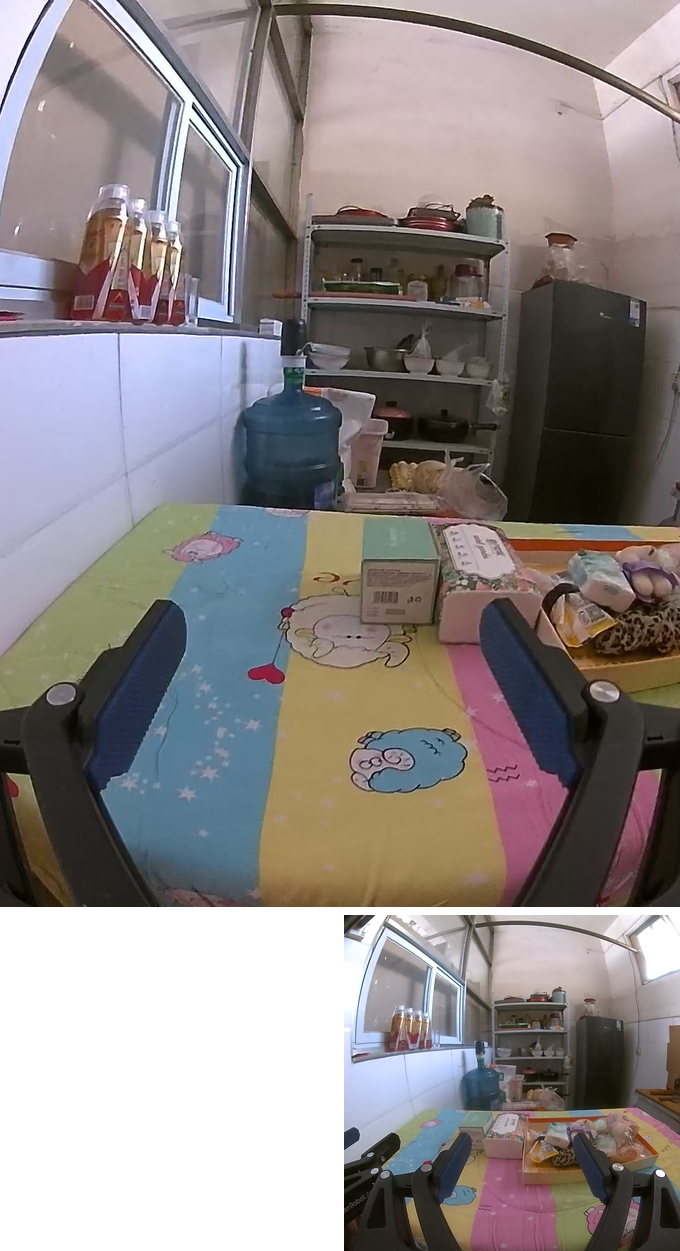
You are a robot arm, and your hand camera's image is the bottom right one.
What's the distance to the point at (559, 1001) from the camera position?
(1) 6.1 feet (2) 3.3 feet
1
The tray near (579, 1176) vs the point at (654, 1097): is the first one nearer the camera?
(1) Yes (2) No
1
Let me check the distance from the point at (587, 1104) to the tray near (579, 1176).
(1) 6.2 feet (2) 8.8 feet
1
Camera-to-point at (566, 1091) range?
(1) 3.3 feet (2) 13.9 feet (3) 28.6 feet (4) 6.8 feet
4
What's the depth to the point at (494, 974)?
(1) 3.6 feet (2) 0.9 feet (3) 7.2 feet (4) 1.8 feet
3
